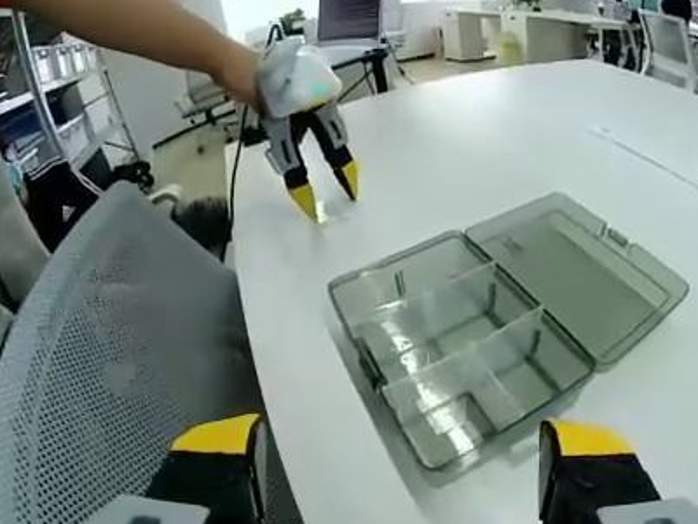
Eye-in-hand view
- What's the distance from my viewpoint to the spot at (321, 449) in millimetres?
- about 226 millimetres
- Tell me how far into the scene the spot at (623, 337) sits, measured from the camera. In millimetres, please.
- about 195 millimetres
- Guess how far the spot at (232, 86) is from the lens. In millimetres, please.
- about 357 millimetres
